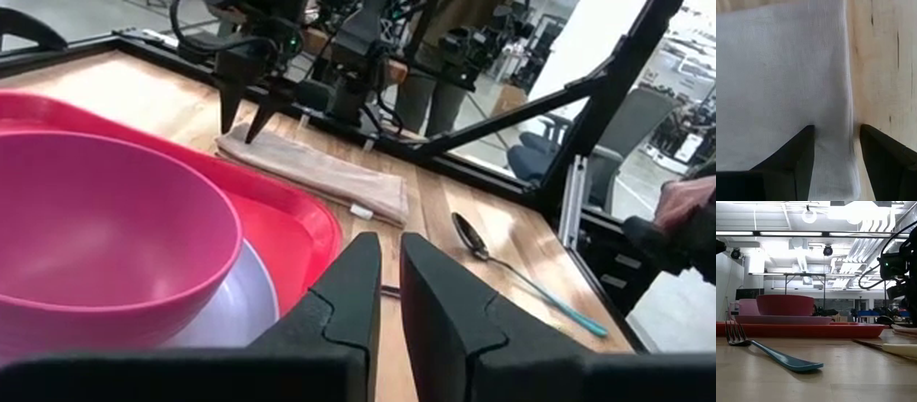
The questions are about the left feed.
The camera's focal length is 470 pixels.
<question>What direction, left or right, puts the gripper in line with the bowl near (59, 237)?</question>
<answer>left</answer>
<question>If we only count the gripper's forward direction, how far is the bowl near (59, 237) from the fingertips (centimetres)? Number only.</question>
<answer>16</answer>
